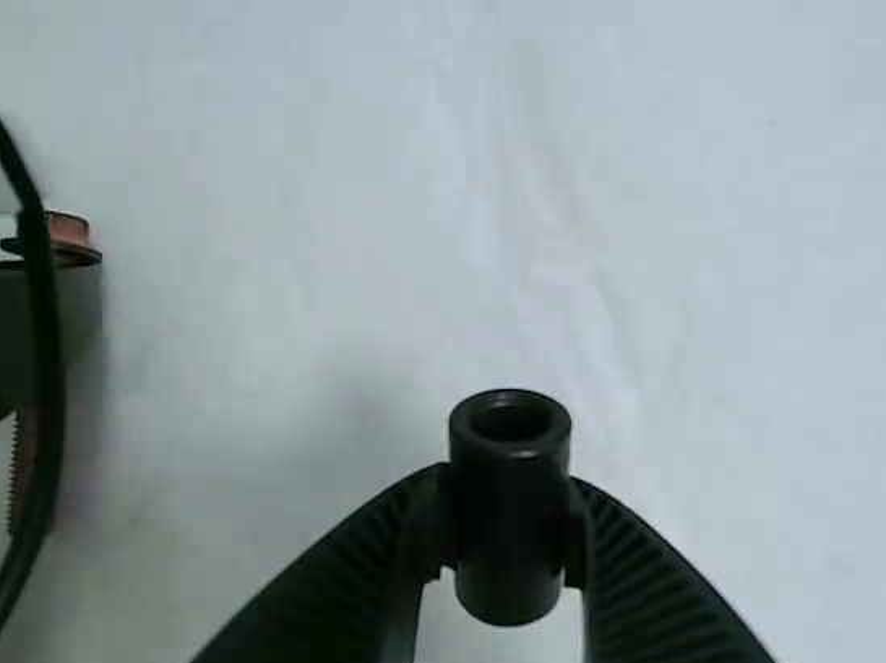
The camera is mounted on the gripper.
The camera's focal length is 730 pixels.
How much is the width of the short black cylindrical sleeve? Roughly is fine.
About 0.02 meters across.

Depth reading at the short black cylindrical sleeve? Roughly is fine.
About 0.11 meters.

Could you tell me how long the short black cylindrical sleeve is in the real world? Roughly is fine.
0.04 meters.

